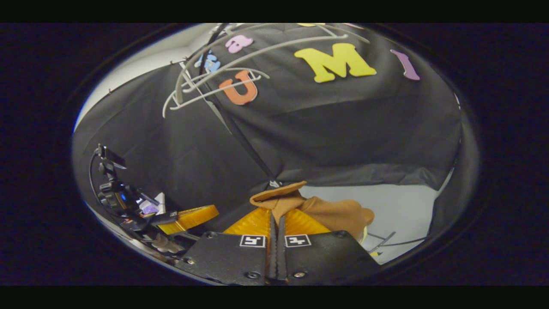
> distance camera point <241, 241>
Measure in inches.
Somewhere near 2.6in.
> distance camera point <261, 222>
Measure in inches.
Somewhere near 4.0in.
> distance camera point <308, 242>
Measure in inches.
Somewhere near 2.5in.
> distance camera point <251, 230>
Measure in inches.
Somewhere near 3.5in.
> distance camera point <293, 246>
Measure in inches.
Somewhere near 2.5in.
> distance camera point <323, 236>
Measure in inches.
Somewhere near 2.7in.
